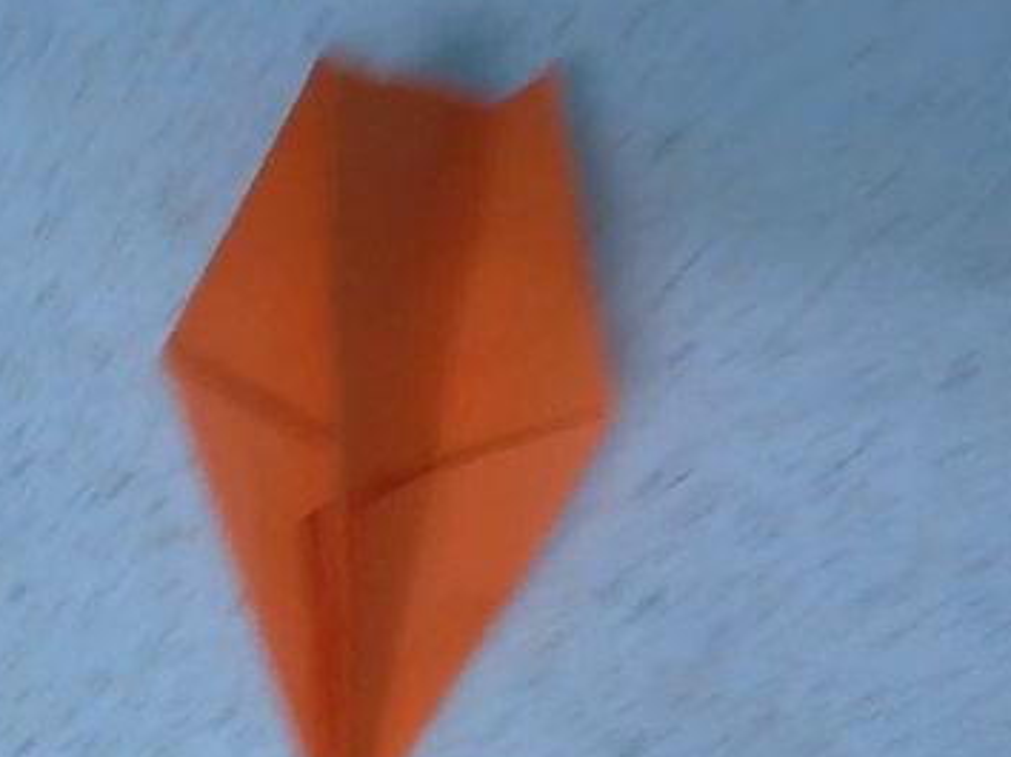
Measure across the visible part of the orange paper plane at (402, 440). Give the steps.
True span ≈ 10.9 cm
Edge pixels: (177, 319), (551, 521)
Span in pixels = √((551 − 177)² + (521 − 319)²) = 425 px
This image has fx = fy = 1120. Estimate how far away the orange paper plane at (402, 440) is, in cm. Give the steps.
Depth = focal length × true span / span in pixels = 1120 × 10.9 / 425 = 28.7 cm
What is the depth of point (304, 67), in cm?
32.3
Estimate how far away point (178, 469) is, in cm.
30.8
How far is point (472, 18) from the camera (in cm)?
32.2
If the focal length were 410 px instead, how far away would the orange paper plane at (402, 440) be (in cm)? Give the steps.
Depth = focal length × true span / span in pixels = 410 × 10.9 / 425 = 10.5 cm
